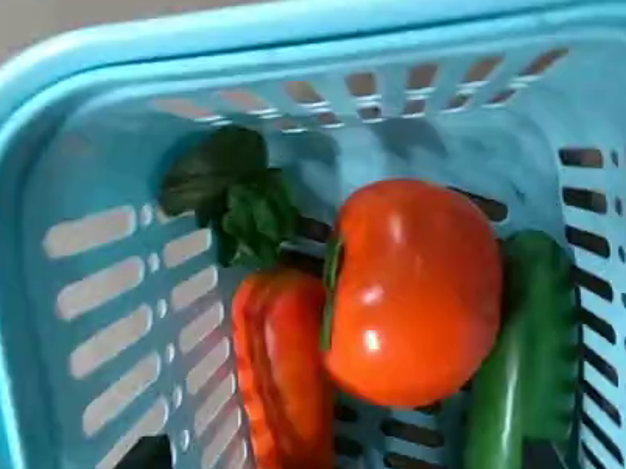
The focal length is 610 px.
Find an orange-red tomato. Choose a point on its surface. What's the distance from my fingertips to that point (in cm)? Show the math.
Where the fingertips would meet: pixel (350, 444), depth ≈ 15.6 cm
Orange-red tomato: pixel (418, 285), depth ≈ 20.9 cm
Forward = object depth - fingertip depth = 20.9 - 15.6 = 5.3 cm
Right of the fingertips ≈ 2.0 cm
Down from the fingertips ≈ -3.6 cm
Distance = √(forward² + right² + down²) = √(5.3² + 2.0² + (-3.6)²) = 6.7 cm
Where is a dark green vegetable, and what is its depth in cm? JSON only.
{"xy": [223, 183], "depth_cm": 23.8}
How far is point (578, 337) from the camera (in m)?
0.26
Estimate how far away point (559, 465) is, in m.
0.12
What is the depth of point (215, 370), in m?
0.25
